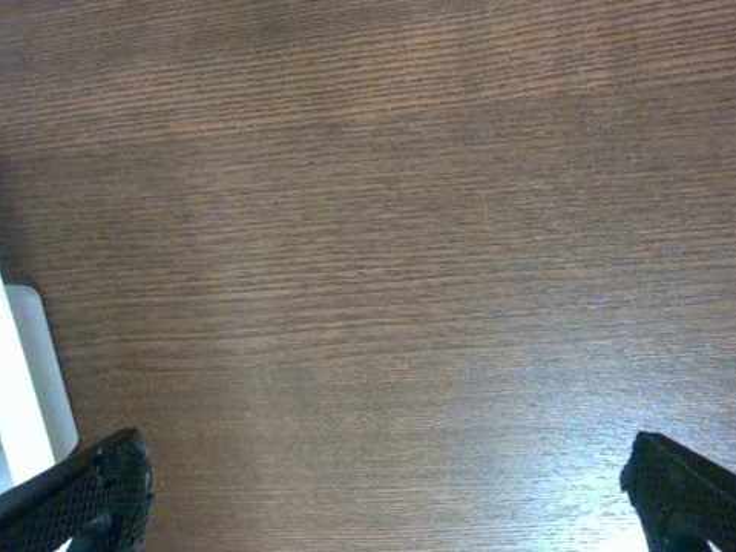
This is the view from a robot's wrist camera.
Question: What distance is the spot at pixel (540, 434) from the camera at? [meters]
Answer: I'd estimate 0.22m.

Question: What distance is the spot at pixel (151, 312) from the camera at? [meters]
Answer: I'd estimate 0.23m.

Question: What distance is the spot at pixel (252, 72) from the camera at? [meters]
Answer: I'd estimate 0.21m.

